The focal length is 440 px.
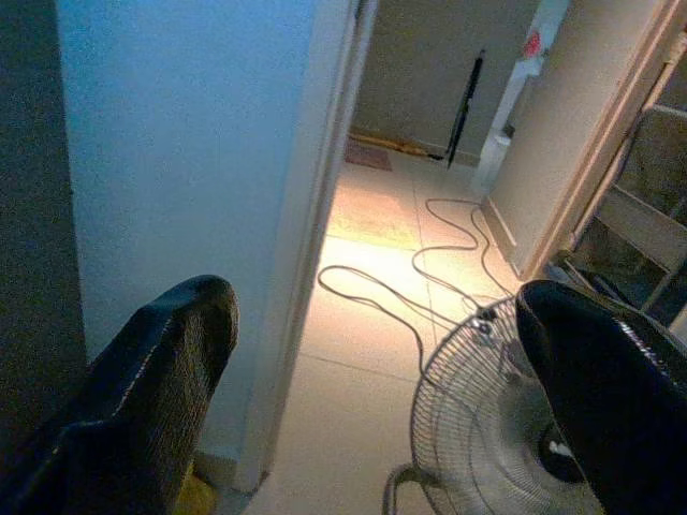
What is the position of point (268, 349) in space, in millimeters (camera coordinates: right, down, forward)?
(-110, 140, 632)

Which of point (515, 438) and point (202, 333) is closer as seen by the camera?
point (202, 333)

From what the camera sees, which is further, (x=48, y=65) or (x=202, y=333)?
(x=48, y=65)

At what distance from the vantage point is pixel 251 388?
0.678 m

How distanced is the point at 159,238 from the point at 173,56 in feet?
0.748

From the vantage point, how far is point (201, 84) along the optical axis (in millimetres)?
471

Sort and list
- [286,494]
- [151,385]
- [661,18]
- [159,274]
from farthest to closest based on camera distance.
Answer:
[661,18] > [286,494] > [159,274] > [151,385]

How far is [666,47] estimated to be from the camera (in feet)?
4.149

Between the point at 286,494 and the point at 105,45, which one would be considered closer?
the point at 105,45

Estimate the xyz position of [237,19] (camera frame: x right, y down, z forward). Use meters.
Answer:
(-0.108, -0.235, 0.436)

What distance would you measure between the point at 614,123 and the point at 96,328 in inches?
58.95

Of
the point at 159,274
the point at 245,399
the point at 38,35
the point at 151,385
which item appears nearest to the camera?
the point at 151,385

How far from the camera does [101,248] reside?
0.587 meters

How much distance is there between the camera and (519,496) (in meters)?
0.628

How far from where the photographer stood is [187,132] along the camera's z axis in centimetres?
49.8

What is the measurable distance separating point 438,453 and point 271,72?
578 mm

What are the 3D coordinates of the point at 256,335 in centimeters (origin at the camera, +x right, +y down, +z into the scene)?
(-12.8, 11.9, 62.8)

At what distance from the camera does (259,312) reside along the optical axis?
0.607m

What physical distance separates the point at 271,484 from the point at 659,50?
60.76 inches

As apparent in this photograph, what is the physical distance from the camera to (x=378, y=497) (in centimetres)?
83.9

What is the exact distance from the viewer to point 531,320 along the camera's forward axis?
94mm

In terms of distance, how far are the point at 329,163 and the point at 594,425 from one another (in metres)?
0.465

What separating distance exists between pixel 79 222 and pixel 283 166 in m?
0.295
